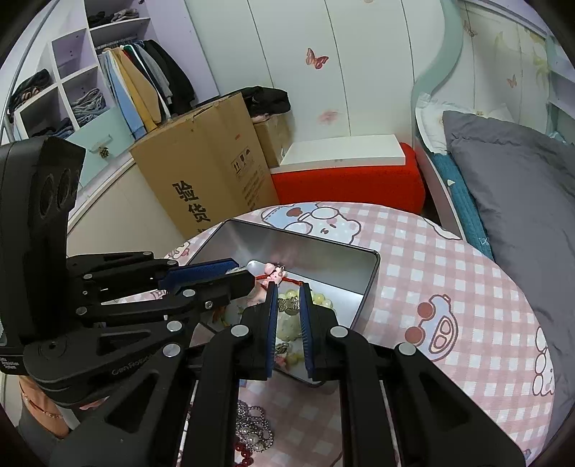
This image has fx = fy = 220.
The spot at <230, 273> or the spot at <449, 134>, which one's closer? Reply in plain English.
Between the spot at <449, 134> and the spot at <230, 273>, the one more in the foreground is the spot at <230, 273>.
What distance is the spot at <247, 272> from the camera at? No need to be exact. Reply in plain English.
Looking through the camera, the spot at <247, 272> is about 14 cm away.
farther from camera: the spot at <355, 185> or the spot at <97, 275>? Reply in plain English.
Between the spot at <355, 185> and the spot at <97, 275>, the greater distance from the camera belongs to the spot at <355, 185>.
